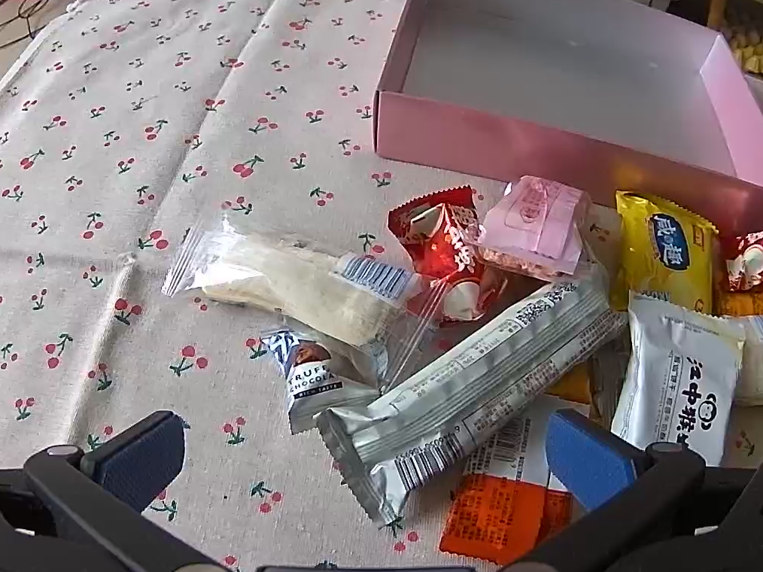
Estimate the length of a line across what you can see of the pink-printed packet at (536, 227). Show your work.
True size ≈ 4.0 cm
Edge pixels: (486, 213), (582, 240)
Size in the image = √((582 − 486)² + (240 − 213)²) = 100 px
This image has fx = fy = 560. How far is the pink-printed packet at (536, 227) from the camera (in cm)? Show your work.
Depth = focal length × true size ÷ size in the image = 560 × 4.0 ÷ 100 = 22.4 cm
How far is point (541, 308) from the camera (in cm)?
20.9
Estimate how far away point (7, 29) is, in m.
1.048
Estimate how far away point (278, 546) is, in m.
0.193
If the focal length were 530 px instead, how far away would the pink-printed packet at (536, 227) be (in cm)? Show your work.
Depth = focal length × true size ÷ size in the image = 530 × 4.0 ÷ 100 = 21.2 cm
